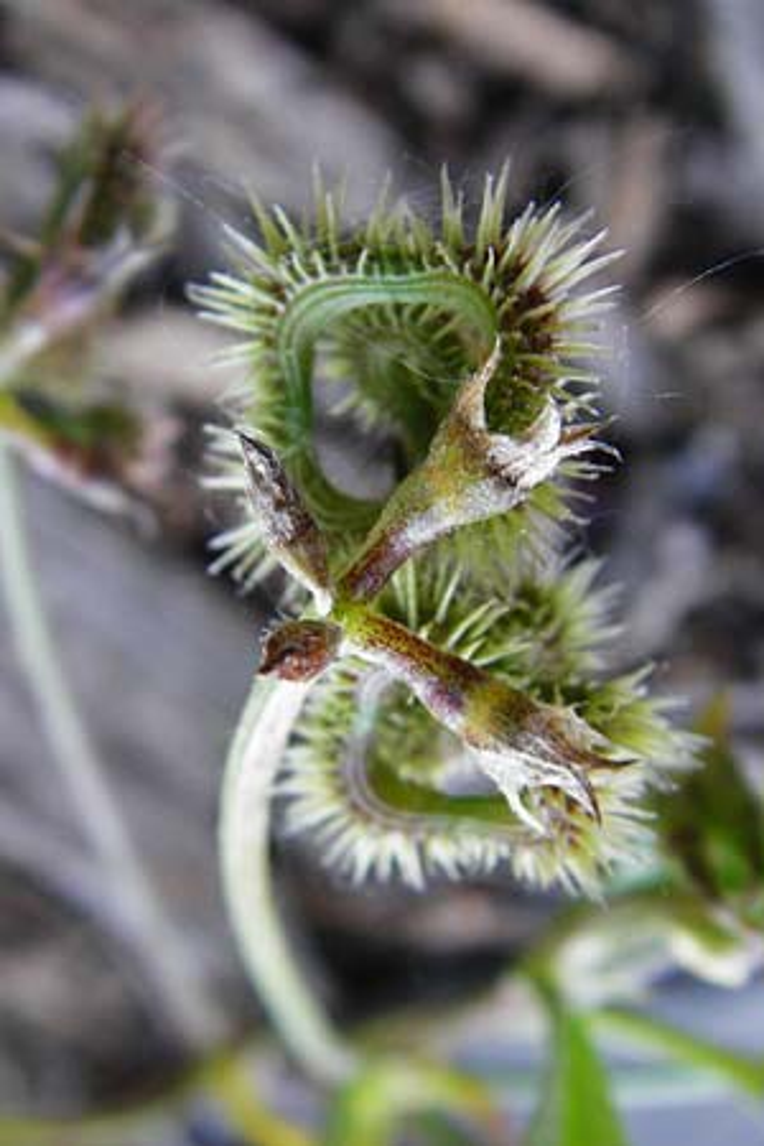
Can you tell how far the plant stem seen at x=255, y=879 is from the camera, in meters? Leave out the unit. -> 0.090
Tell me how wide the plant stem seen at x=255, y=879 is. Measure in meters. Leave out the unit. -> 0.002
